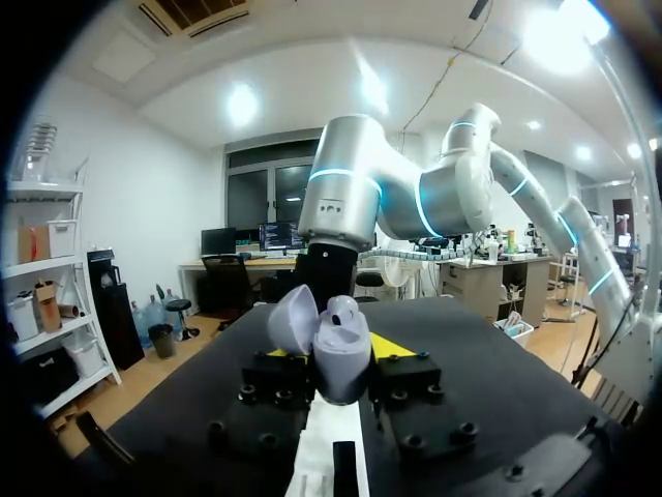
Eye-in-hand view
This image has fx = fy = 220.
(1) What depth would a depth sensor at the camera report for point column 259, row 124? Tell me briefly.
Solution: 7.9 feet, roughly.
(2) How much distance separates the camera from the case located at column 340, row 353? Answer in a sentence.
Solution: I'd say 0.3 feet.
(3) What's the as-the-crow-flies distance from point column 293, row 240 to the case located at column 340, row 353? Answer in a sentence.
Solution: My estimate is 8.5 feet.
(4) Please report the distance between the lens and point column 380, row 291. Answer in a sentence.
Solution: Point column 380, row 291 sits about 7.7 feet away.
